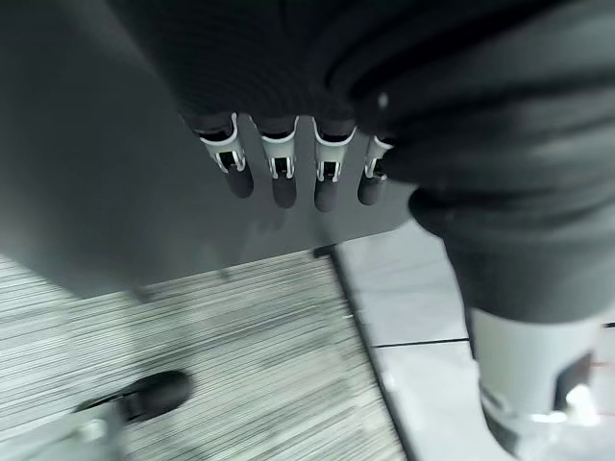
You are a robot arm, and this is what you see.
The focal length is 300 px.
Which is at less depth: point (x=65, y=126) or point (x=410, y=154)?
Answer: Point (x=410, y=154).
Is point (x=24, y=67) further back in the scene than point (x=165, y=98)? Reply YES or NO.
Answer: NO.
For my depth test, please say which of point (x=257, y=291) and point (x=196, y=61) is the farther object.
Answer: Point (x=257, y=291).
